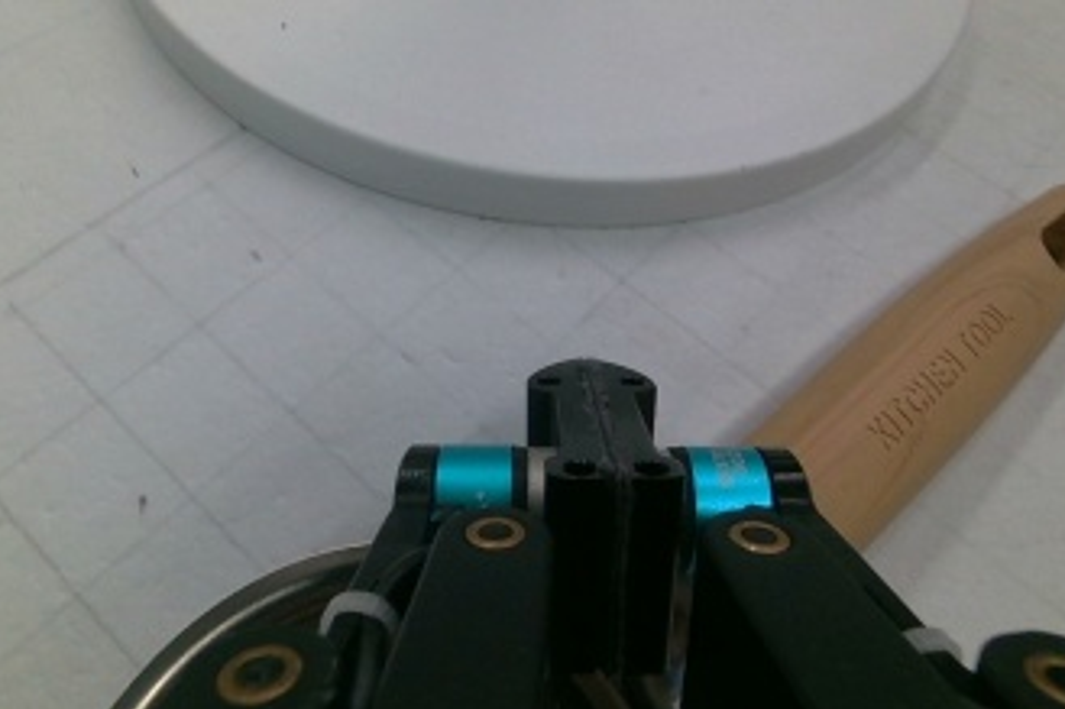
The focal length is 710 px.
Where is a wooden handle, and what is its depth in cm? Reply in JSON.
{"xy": [878, 419], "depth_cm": 10.6}
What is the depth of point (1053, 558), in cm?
11.3
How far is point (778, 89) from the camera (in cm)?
14.3
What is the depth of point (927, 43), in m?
0.15
